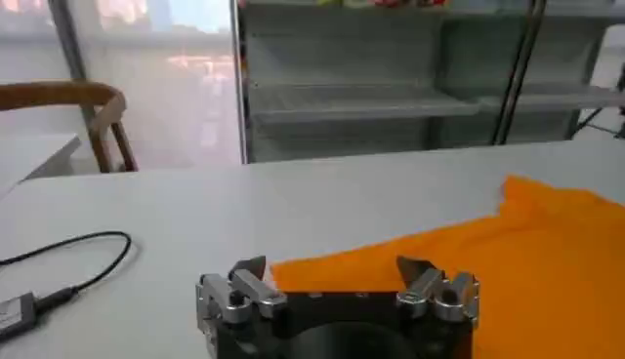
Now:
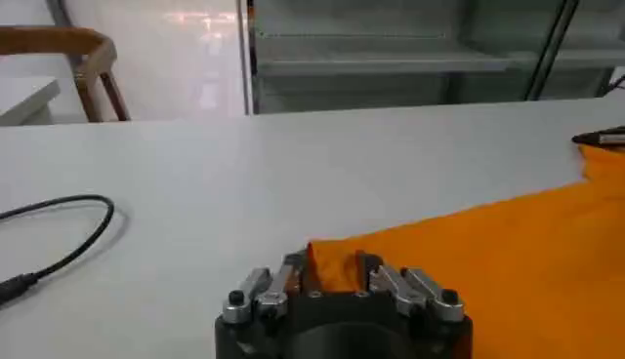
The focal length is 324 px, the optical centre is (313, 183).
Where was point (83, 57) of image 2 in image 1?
[96, 108]
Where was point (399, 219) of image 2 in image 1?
[347, 247]
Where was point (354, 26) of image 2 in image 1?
[339, 77]
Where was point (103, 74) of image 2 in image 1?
[113, 124]
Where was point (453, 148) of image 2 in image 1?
[402, 190]
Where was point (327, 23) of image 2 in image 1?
[315, 75]
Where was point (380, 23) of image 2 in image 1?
[363, 74]
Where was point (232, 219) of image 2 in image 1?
[219, 249]
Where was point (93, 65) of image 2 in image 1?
[105, 117]
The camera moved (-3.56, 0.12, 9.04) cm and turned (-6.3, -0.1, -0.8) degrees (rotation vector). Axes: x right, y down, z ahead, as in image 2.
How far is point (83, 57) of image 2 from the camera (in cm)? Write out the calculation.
Match in image 1: (96, 108)
Lens distortion: small
Without the rotation = (96, 108) rotated by (6.3, 0.1, 0.8) degrees = (91, 66)
Parallax in y = 66 - 57 = 9 px, too small to triangulate
Depth by eye ≈ 130.6 cm
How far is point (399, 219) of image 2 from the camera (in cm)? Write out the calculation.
Match in image 1: (347, 247)
Lens distortion: small
Without the rotation = (347, 247) rotated by (6.3, 0.1, 0.8) degrees = (346, 211)
Parallax in x = 346 - 399 = -53 px
Pixels from centre = 346 - 313 = 33 px
Depth = (focal length · move right - pixels from centre · move ahead) / parallax = (324 · (-3.56) - 33 · 9.04) / (-53) = (-1153.44 - 298.32) / (-53) = -1451.76 / (-53) = 27.4 cm
